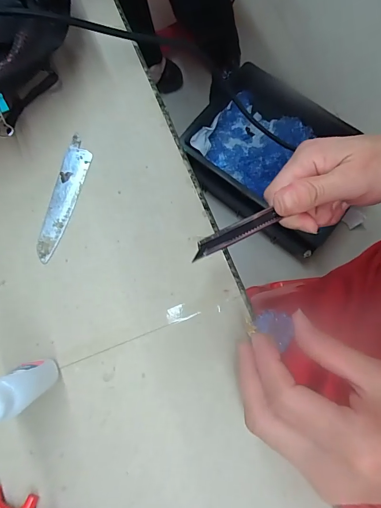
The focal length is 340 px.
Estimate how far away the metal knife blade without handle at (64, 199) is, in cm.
26.7
